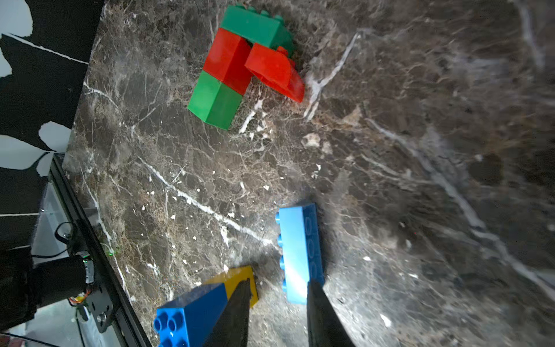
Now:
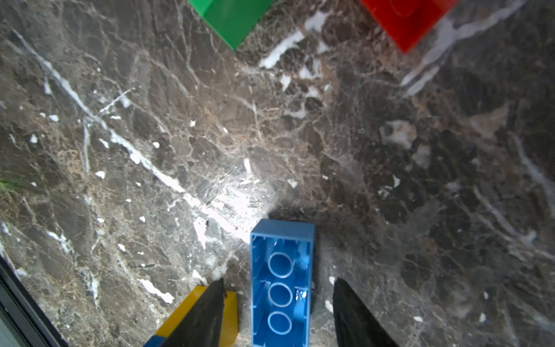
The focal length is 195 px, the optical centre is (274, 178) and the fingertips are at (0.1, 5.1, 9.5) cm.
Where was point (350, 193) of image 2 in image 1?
[297, 182]
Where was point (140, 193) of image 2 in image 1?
[192, 221]
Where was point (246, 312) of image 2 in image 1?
[259, 288]
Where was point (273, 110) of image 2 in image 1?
[249, 151]
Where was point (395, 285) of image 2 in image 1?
[342, 236]
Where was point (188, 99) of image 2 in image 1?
[210, 161]
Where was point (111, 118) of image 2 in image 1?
[177, 183]
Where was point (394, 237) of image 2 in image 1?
[330, 202]
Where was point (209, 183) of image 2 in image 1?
[225, 203]
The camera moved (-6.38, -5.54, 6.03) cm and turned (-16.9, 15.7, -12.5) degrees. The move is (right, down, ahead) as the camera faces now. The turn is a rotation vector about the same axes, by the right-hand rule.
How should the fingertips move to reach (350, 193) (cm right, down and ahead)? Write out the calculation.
In image 1: (297, 182)
Lens distortion: small
Without the rotation = (297, 182) rotated by (16.9, -15.7, 12.5) degrees = (248, 122)
Shift in x = 248 - 350 = -102 px
Pixels from centre = 248 - 274 = -26 px
Depth = (focal length × move right - pixels from centre × move ahead) / shift = (195 × (-6.38) - (-26) × 6.03) / (-102) = (-1244.1 - (-156.78)) / (-102) = -1087.32 / (-102) = 10.7 cm
Right of the camera = (x - centre x) × depth / focal length = (350 - 274) × 10.7 / 195 = 4.2 cm
Down from the camera = (y - centre y) × depth / focal length = (193 - 178) × 10.7 / 195 = 0.8 cm
From the fingertips = (right, down, depth) - fingertips = (4.2, 0.8, 10.7) - (0.1, 5.1, 9.5) = (4.1, -4.3, 1.2) cm
Between the fingers? no
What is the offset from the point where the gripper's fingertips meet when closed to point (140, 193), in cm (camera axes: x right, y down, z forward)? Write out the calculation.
In image 1: (192, 221)
Lens distortion: small
Without the rotation = (192, 221) rotated by (16.9, -15.7, 12.5) degrees = (118, 137)
Shift in y = 137 - 193 = -56 px
Pixels from centre = 137 - 178 = -41 px
Depth = (focal length × move down - pixels from centre × move ahead) / shift = (195 × (-5.54) - (-41) × 6.03) / (-56) = (-1080.3 - (-247.23)) / (-56) = -833.07 / (-56) = 14.9 cm
Right of the camera = (x - centre x) × depth / focal length = (140 - 274) × 14.9 / 195 = -10.2 cm
Down from the camera = (y - centre y) × depth / focal length = (193 - 178) × 14.9 / 195 = 1.1 cm
From the fingertips = (right, down, depth) - fingertips = (-10.2, 1.1, 14.9) - (0.1, 5.1, 9.5) = (-10.3, -4.0, 5.4) cm
Between the fingers? no
